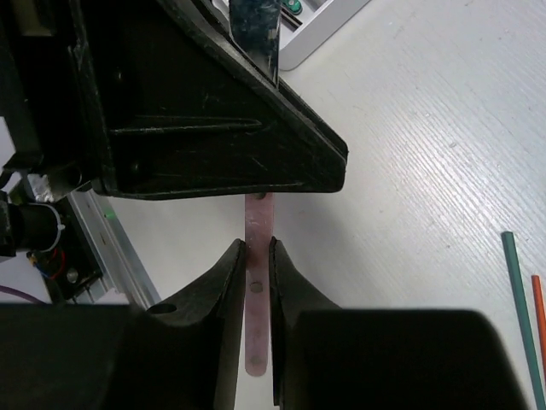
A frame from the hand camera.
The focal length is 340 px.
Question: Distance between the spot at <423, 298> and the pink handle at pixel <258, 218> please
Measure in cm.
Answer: That's roughly 22.2 centimetres.

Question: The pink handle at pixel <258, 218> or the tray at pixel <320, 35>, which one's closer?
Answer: The pink handle, it seems.

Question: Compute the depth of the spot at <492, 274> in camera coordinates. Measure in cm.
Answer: Estimated at 27.9 centimetres.

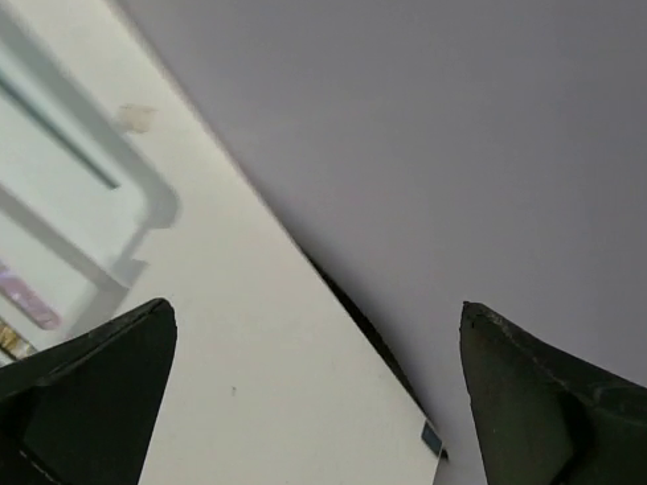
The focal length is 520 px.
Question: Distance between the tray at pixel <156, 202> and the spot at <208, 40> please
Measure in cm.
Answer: That's roughly 13.0 centimetres.

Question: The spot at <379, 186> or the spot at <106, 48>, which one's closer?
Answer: The spot at <106, 48>, it seems.

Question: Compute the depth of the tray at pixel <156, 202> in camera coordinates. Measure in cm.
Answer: Estimated at 40.7 centimetres.

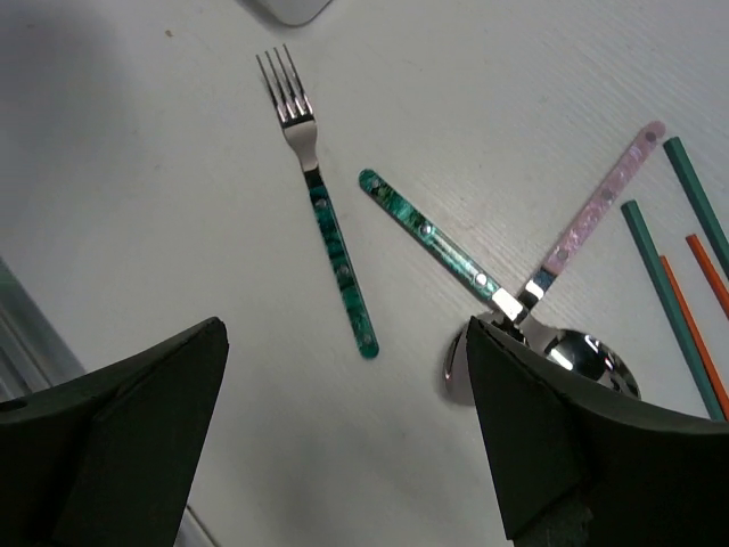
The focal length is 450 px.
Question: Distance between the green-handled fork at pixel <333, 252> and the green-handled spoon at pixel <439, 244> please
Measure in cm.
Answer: That's roughly 6.7 centimetres.

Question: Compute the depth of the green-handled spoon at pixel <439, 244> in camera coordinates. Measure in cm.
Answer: Estimated at 28.0 centimetres.

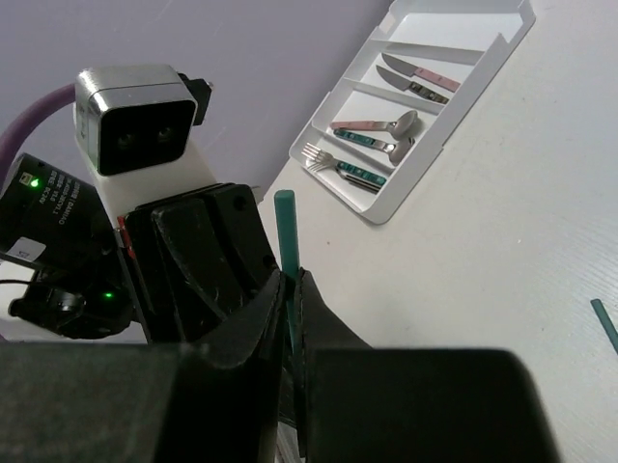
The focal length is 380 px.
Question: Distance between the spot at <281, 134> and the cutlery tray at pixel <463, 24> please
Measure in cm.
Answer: That's roughly 38.6 centimetres.

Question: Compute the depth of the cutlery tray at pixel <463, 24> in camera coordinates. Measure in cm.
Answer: Estimated at 55.2 centimetres.

